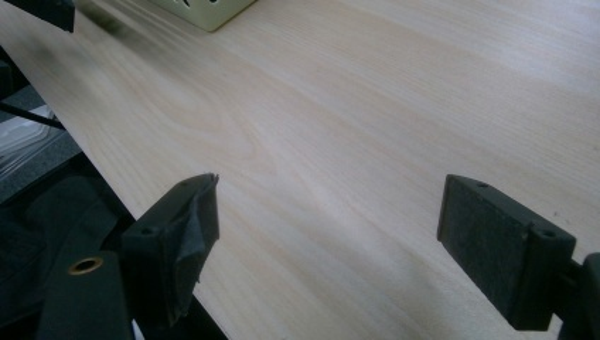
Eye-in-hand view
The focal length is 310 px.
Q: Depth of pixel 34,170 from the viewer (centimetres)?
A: 104.0 cm, roughly.
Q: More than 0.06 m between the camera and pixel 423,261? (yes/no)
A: Yes
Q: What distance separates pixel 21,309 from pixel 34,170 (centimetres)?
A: My estimate is 108.3 cm.
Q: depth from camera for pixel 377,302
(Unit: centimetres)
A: Its depth is about 11.5 cm.
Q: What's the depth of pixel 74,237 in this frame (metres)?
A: It's roughly 0.245 m from the lens.
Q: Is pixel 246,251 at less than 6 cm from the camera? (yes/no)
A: No
